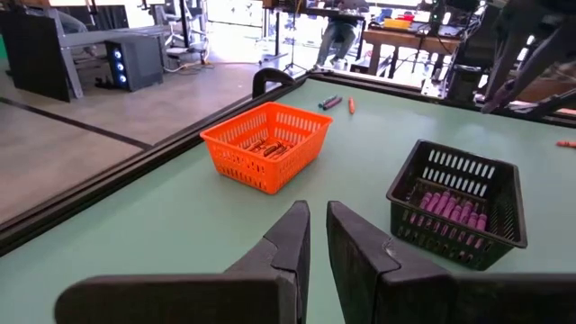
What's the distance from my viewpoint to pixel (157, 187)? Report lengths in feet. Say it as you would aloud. One foot.
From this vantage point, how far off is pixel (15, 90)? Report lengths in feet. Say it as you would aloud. Nine feet.
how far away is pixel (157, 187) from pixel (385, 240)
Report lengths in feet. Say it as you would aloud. One foot.
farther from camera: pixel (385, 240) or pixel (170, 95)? Pixel (170, 95).
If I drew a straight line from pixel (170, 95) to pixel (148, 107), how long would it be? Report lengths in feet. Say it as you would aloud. One foot.
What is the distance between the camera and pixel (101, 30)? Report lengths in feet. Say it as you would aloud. Nine feet.
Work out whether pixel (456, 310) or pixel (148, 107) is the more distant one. Pixel (148, 107).
